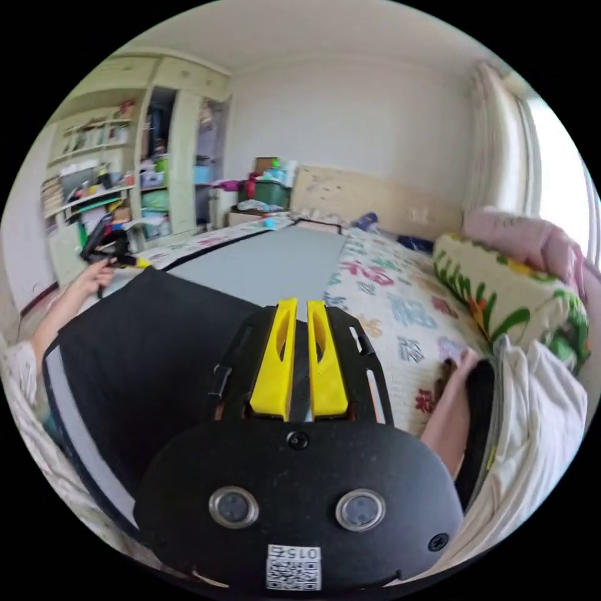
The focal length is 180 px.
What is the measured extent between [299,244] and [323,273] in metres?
0.407

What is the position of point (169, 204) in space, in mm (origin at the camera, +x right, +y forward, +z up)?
(-2038, 2044, 1554)

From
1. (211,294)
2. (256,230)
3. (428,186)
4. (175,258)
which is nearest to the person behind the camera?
(211,294)

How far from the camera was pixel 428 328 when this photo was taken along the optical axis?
1.506 feet

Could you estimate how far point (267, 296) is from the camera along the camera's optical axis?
0.475 m

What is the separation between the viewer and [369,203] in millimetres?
2016

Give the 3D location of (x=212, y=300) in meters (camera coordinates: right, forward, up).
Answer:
(-0.219, 0.408, 0.008)

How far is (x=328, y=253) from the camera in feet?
2.944

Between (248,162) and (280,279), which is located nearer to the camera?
(280,279)

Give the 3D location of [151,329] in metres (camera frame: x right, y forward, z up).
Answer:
(-0.320, 0.296, -0.055)

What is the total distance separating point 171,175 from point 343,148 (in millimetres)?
2566

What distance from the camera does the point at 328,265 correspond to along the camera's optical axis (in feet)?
2.414

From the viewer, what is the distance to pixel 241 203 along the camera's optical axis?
2.067 m

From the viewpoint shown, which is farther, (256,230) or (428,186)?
(428,186)

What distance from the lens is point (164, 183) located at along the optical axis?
5.933ft

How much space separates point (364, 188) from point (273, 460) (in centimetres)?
262.3

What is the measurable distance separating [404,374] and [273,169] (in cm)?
268.4

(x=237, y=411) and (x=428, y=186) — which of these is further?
(x=428, y=186)

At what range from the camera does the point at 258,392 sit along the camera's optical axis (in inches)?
2.48

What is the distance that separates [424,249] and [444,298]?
1235mm

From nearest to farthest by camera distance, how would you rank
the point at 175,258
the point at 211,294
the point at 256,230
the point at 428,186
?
the point at 211,294 < the point at 175,258 < the point at 256,230 < the point at 428,186

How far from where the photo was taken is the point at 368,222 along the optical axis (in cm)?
200.1

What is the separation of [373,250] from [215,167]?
10.749ft
